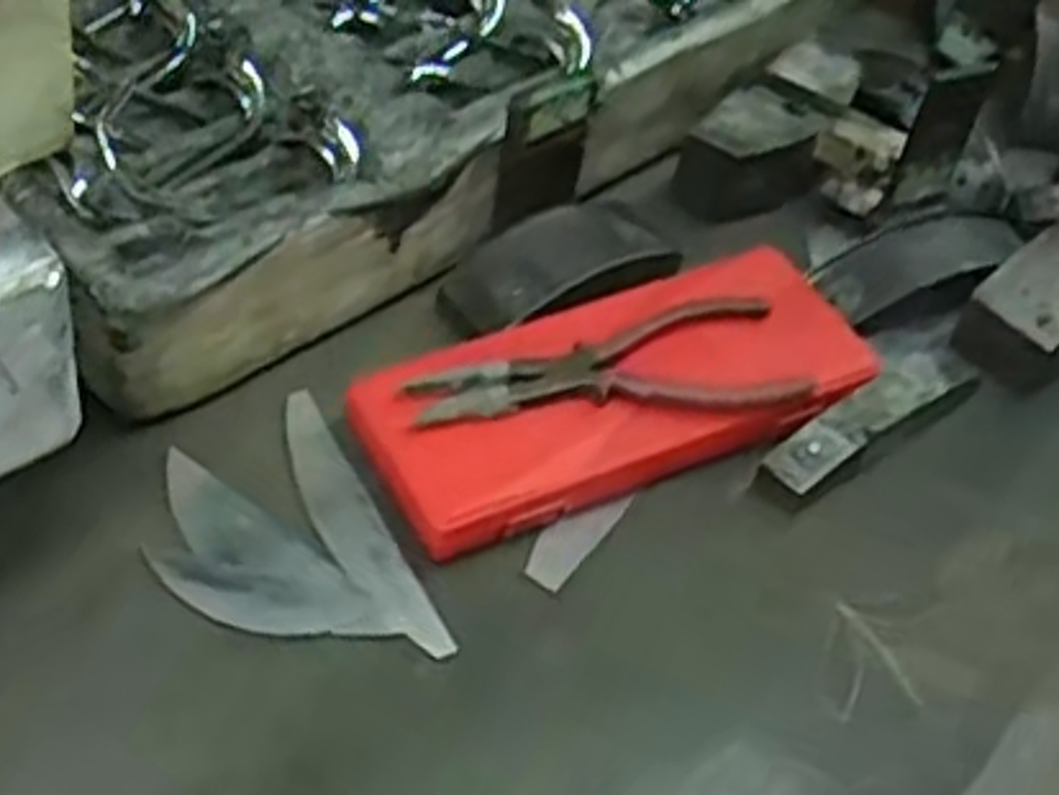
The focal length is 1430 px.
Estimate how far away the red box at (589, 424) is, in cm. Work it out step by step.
Edge pixels: (381, 478), (837, 310)
True size ≈ 23.7 cm
Apparent size = √((837 − 381)² + (478 − 310)²) = 486 px
Distance from the camera = focal length × true size ÷ apparent size = 1430 × 23.7 ÷ 486 = 69.7 cm
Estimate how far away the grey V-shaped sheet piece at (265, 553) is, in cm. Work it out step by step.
Edge pixels: (291, 392), (445, 658)
True size ≈ 13.9 cm
Apparent size = √((445 − 291)² + (658 − 392)²) = 307 px
Distance from the camera = focal length × true size ÷ apparent size = 1430 × 13.9 ÷ 307 = 64.7 cm
